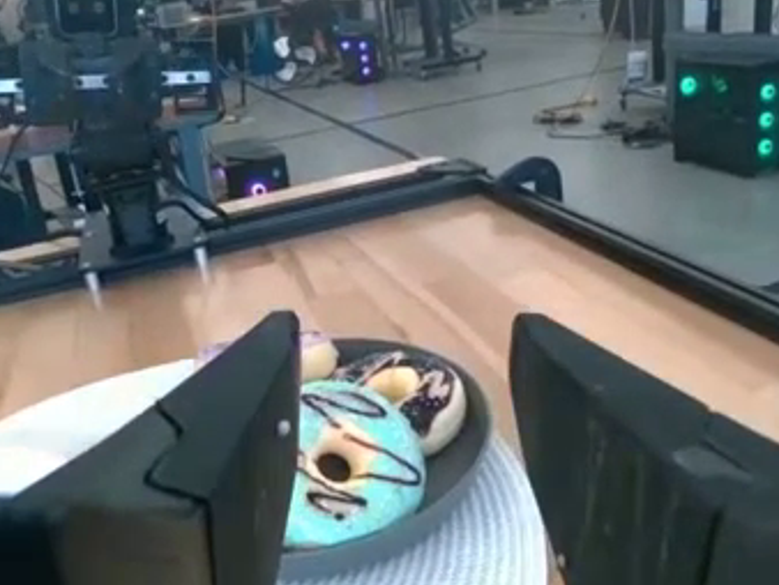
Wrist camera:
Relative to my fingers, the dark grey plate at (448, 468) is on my right.
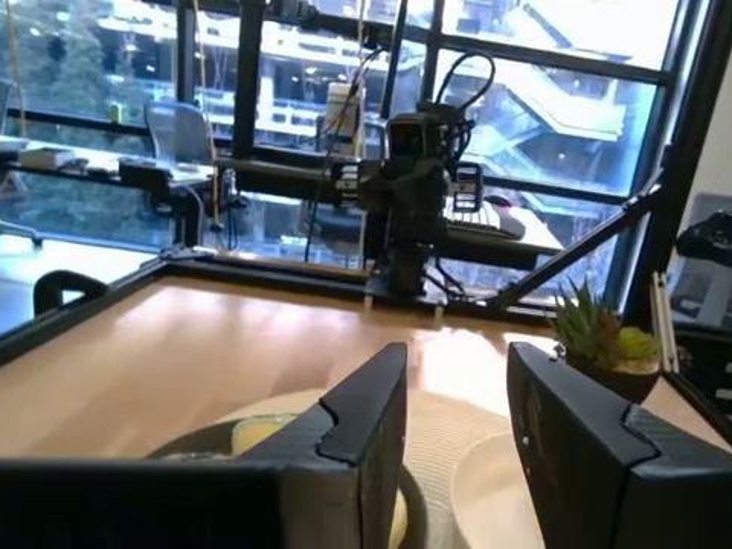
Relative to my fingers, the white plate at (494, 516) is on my right.
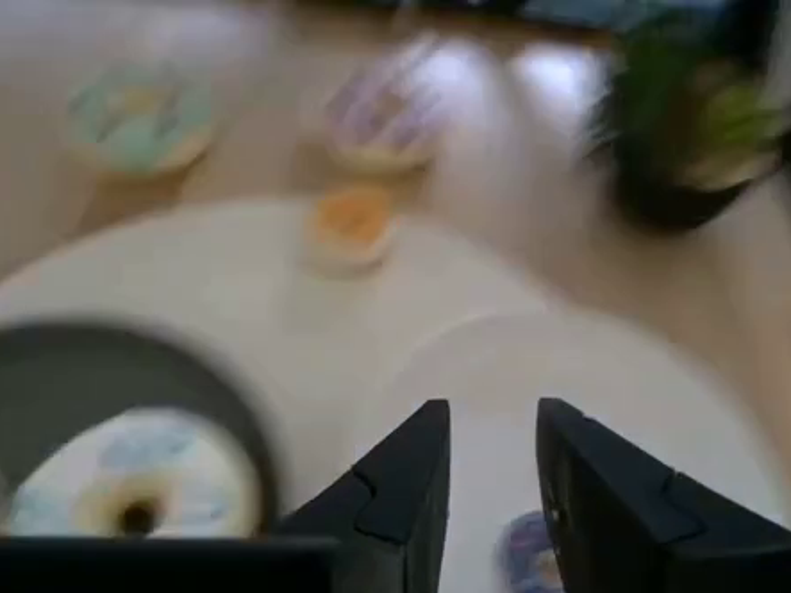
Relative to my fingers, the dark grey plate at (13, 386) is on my left.
